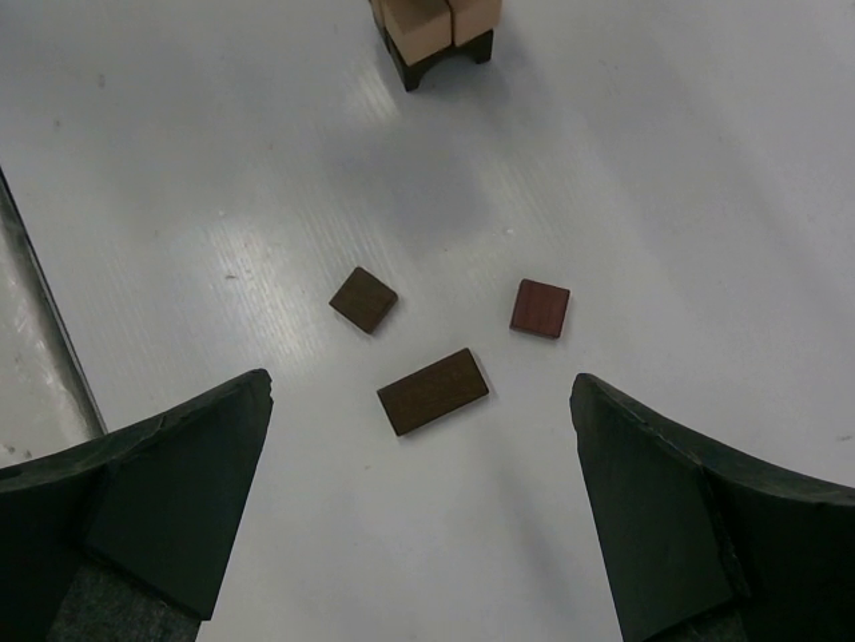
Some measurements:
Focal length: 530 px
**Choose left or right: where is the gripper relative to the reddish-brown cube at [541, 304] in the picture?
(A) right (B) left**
B

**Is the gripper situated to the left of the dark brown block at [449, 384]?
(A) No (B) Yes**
B

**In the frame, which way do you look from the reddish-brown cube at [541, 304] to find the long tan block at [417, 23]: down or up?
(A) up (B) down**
A

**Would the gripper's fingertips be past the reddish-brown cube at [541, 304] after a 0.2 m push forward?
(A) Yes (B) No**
A

